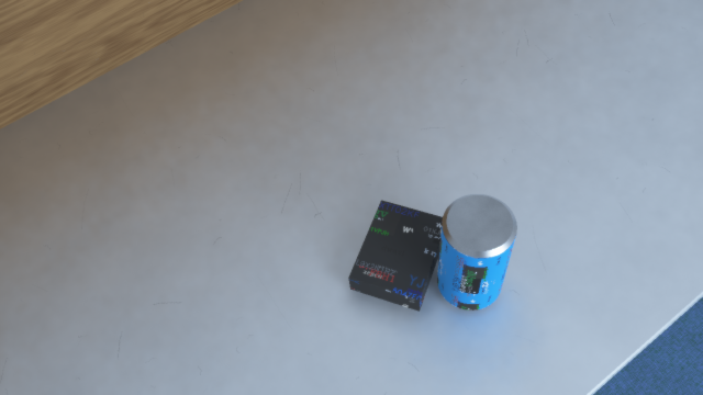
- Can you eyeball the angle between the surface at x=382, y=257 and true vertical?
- about 90 degrees
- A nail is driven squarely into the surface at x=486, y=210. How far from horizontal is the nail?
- about 90 degrees
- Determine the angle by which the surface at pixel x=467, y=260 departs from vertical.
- about 1 degree
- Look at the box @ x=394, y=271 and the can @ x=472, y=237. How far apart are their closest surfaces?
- about 0.005 metres
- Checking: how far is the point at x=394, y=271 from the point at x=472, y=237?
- about 0.117 metres
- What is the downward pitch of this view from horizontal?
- about 56 degrees
